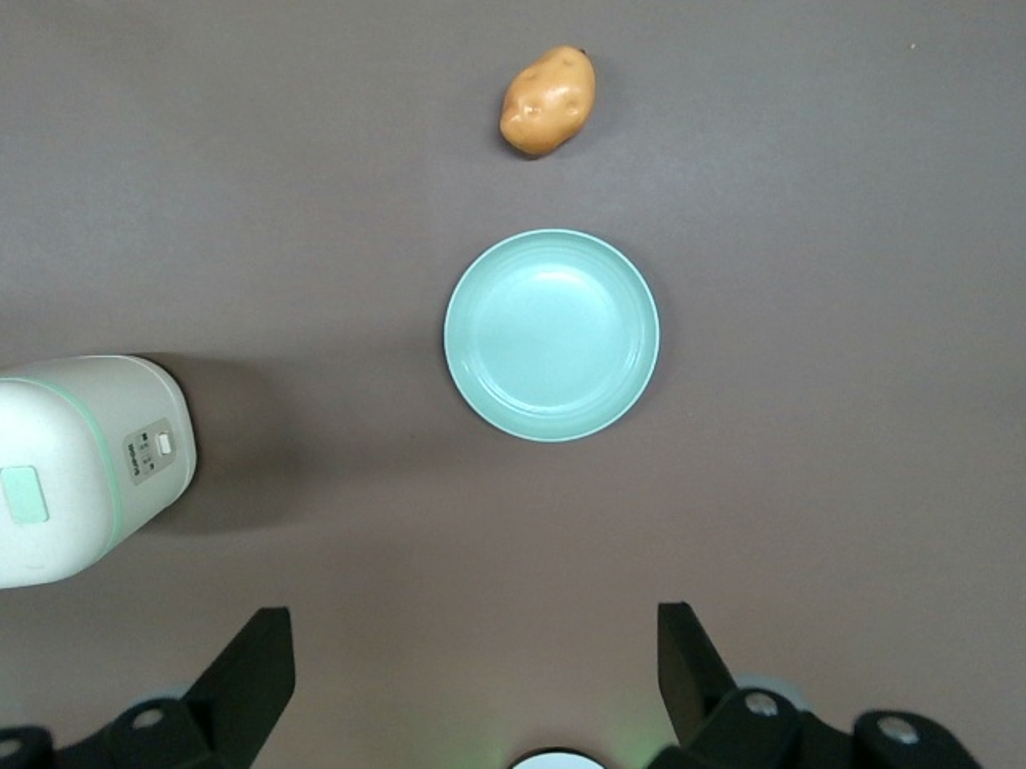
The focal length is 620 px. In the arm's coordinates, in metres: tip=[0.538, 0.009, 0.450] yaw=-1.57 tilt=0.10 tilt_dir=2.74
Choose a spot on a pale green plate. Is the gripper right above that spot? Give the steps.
Pale green plate: at (549, 332)
Spot straight below the gripper: (530, 338)
Error right in the picture ≈ 0.017 m
Error up in the picture ≈ 0.005 m
Picture right, in the arm's axes = (cos(yaw), sin(yaw)) = (cos(-1.57), sin(-1.57)) = (0.001, -1.000)
Picture up, in the arm's axes = (-sin(yaw), cos(yaw)) = (1.000, 0.001)
Move = error right * picture right + error up * picture up = 0.017 * (0.001, -1.000) + 0.005 * (1.000, 0.001) = (0.005, -0.017) m
Target = tip + move = (0.538, 0.009) + (0.005, -0.017) = (0.543, -0.008) m
Length of the move = sqrt(0.005^2 + (-0.017)^2) = 0.018 m
Lined up (within 0.02 m)? 0.018 < 0.02, so yes
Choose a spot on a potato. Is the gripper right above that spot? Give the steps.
Potato: at (549, 101)
Spot straight below the gripper: (530, 338)
Error right in the picture ≈ 0.019 m
Error up in the picture ≈ 0.201 m
Picture right, in the arm's axes = (cos(yaw), sin(yaw)) = (cos(-1.57), sin(-1.57)) = (0.001, -1.000)
Picture up, in the arm's axes = (-sin(yaw), cos(yaw)) = (1.000, 0.001)
Move = error right * picture right + error up * picture up = 0.019 * (0.001, -1.000) + 0.201 * (1.000, 0.001) = (0.201, -0.019) m
Target = tip + move = (0.538, 0.009) + (0.201, -0.019) = (0.739, -0.010) m
Length of the move = sqrt(0.201^2 + (-0.019)^2) = 0.202 m
Lined up (within 0.02 m)? 0.202 >= 0.02, so no
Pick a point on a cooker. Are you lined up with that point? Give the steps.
Cooker: at (80, 465)
Spot straight below the gripper: (530, 338)
Error right in the picture ≈ -0.331 m
Error up in the picture ≈ -0.066 m
Picture right, in the arm's axes = (cos(yaw), sin(yaw)) = (cos(-1.57), sin(-1.57)) = (0.001, -1.000)
Picture up, in the arm's axes = (-sin(yaw), cos(yaw)) = (1.000, 0.001)
Move = error right * picture right + error up * picture up = -0.331 * (0.001, -1.000) + (-0.066) * (1.000, 0.001) = (-0.066, 0.331) m
Target = tip + move = (0.538, 0.009) + (-0.066, 0.331) = (0.472, 0.340) m
Length of the move = sqrt((-0.066)^2 + 0.331^2) = 0.338 m
Lined up (within 0.02 m)? 0.338 >= 0.02, so no
